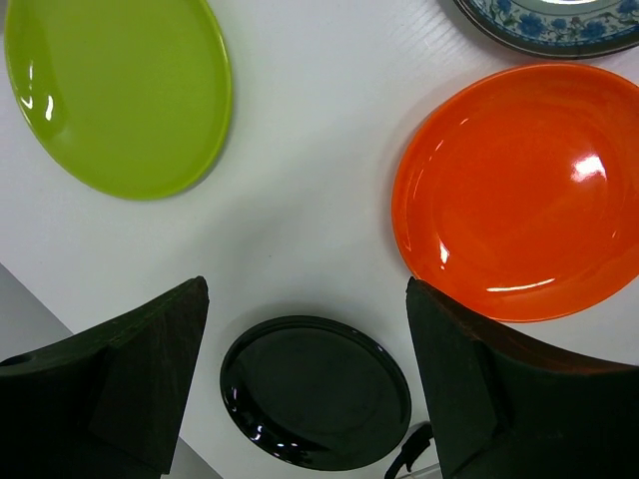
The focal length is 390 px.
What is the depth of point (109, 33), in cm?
23.8
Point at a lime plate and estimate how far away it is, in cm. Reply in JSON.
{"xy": [115, 90], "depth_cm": 25.1}
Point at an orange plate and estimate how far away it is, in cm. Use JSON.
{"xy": [519, 191], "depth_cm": 22.9}
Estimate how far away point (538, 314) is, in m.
0.25
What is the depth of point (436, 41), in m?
0.21
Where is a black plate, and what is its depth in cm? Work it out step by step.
Location: (315, 394)
Edge pixels: (223, 362), (410, 425)
Size in pixels = sqrt((410 - 223)^2 + (425 - 362)^2) = 197 px
True size: about 15.1 cm
Distance from the camera = focal length * true size / size in pixels = 390 * 15.1 / 197 = 29.9 cm
